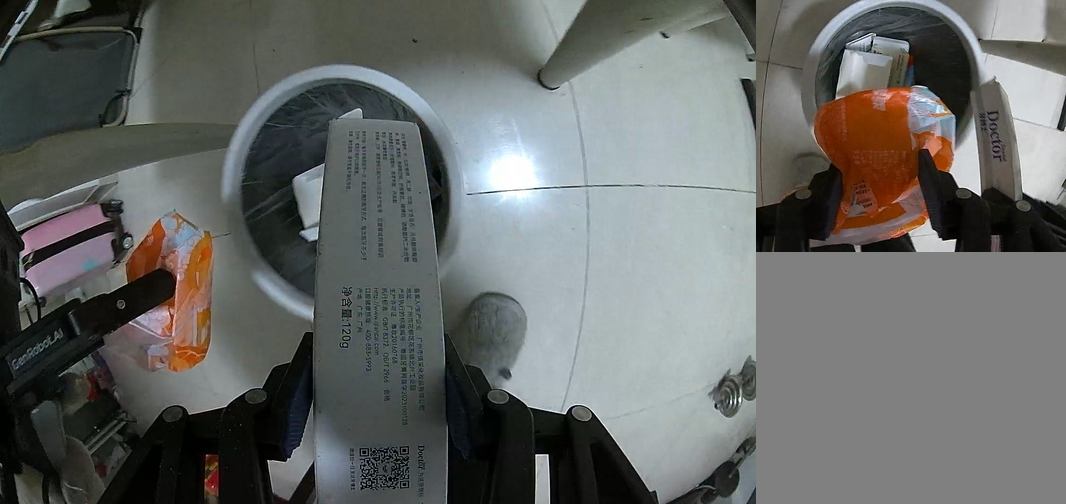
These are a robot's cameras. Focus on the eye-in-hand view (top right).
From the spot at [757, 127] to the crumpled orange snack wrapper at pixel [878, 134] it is 49cm.
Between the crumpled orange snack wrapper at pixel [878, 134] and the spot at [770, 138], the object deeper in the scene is the spot at [770, 138].
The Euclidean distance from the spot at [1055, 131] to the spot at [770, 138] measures 128cm.
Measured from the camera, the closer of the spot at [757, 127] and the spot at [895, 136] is the spot at [895, 136].
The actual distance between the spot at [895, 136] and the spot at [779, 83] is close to 44cm.
